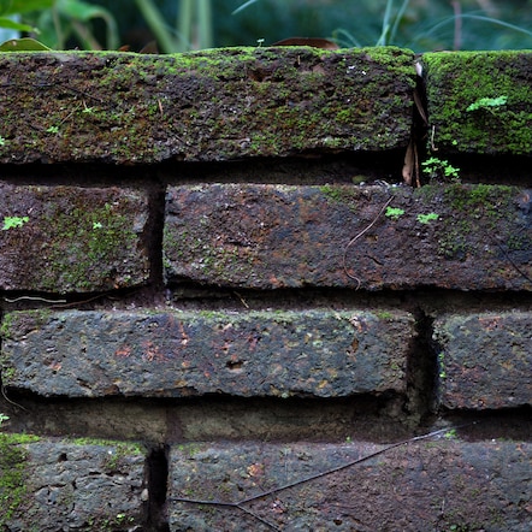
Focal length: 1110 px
**Between the mossy brick at pixel (197, 105) and the thin dry twig at pixel (358, 237), what's the distance in centimetres? No need to be exact. Number only.**
11

